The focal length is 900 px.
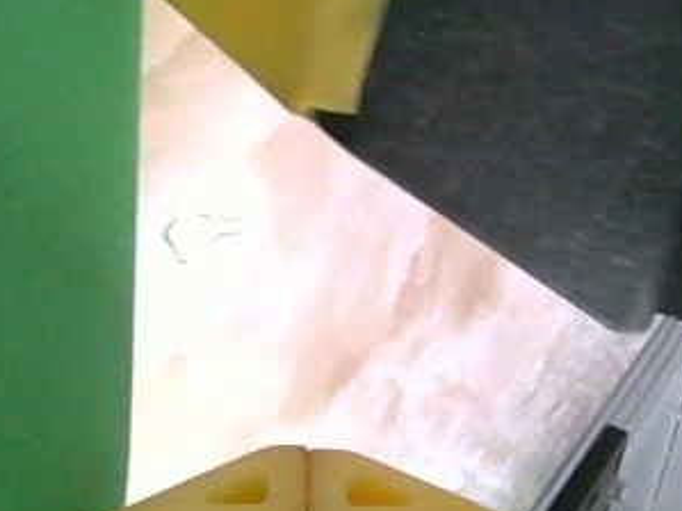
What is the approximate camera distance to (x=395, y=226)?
0.178 metres

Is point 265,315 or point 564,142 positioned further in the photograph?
point 265,315

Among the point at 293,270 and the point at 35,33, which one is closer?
the point at 35,33

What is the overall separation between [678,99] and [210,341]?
85mm

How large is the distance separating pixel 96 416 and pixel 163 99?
40 mm

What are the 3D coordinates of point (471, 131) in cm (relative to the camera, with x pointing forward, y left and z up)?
(7.3, -1.1, 1.0)

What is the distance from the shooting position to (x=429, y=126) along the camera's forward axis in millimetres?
73

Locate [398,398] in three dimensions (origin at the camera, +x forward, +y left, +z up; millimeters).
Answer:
(211, -13, -32)

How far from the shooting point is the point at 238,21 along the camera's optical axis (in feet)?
0.240

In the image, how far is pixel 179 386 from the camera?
0.446 ft

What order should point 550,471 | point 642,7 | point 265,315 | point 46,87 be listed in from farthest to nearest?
point 550,471 → point 265,315 → point 46,87 → point 642,7

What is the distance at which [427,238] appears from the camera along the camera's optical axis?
0.193 m

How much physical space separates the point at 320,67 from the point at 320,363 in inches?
4.22

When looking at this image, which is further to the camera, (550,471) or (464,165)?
(550,471)

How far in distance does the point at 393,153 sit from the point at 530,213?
13 mm

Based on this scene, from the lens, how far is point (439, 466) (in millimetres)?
253

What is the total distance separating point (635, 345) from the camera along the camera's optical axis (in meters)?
0.444

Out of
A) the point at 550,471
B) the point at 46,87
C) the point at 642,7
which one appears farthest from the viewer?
the point at 550,471

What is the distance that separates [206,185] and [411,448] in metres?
0.126

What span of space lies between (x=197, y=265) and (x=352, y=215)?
41 mm

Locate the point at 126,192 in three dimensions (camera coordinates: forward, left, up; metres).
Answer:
(0.108, 0.026, 0.008)

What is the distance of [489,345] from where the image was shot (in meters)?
0.254

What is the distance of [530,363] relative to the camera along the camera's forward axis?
0.296m
